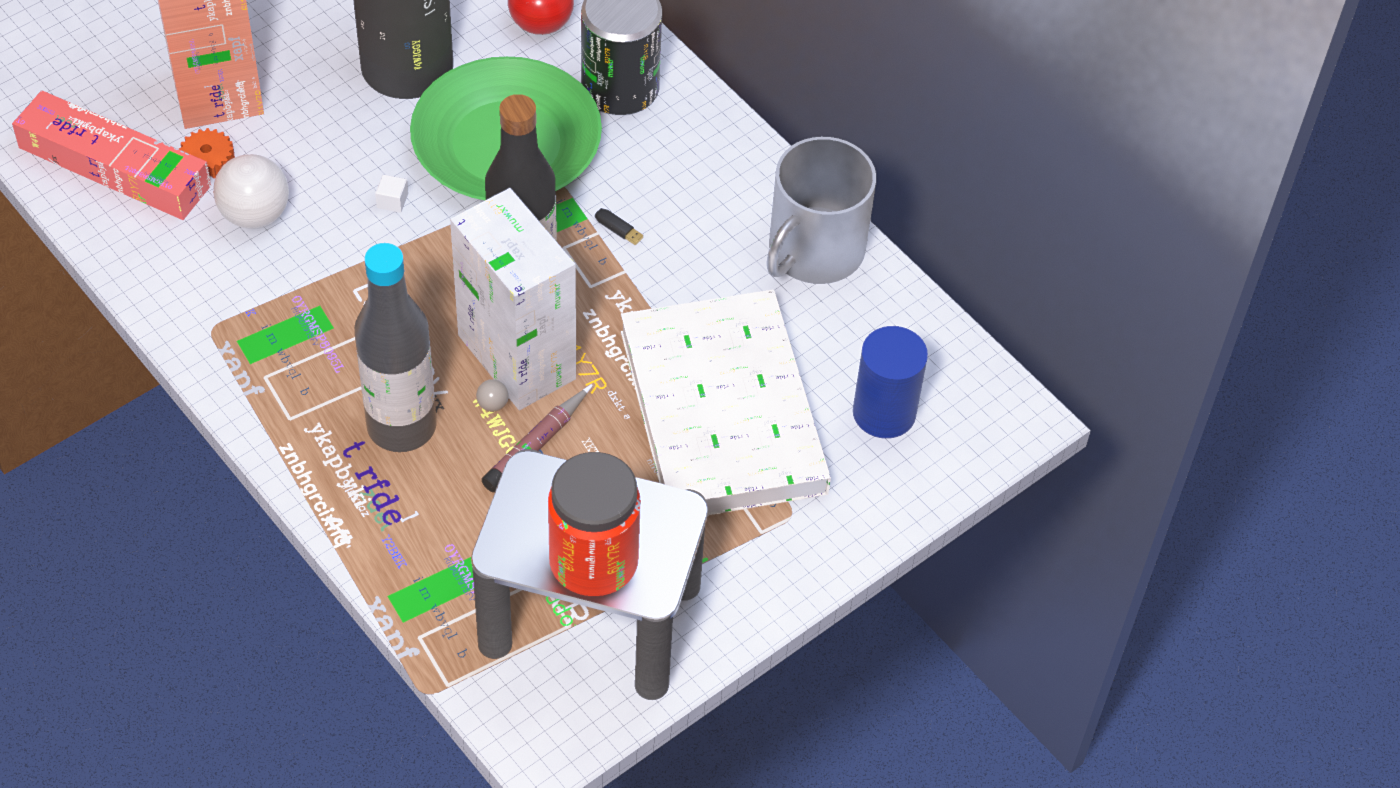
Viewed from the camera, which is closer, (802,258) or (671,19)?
(802,258)

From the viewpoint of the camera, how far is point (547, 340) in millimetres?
2115

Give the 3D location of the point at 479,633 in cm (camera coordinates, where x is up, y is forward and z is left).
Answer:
(-19.1, 200.9, 17.6)

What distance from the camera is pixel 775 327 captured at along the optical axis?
2198 mm

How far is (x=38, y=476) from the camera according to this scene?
3107mm

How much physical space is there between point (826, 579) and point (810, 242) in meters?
0.314

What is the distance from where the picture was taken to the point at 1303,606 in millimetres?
3069

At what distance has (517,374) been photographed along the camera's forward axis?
212.6cm

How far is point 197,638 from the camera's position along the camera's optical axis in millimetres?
2987

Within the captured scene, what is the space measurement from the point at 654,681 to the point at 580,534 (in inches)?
7.71

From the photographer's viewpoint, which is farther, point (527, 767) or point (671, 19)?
point (671, 19)

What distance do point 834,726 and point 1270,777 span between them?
51.1 cm

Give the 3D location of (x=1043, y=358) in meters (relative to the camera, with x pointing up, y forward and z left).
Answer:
(0.035, 2.491, -0.340)

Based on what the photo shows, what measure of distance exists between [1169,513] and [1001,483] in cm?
38.8

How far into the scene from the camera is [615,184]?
7.608 feet

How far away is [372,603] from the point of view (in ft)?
6.748

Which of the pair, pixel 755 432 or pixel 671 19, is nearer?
pixel 755 432

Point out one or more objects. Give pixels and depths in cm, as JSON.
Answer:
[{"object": "book", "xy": [725, 402], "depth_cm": 215.1}, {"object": "block", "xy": [391, 193], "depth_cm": 227.3}]
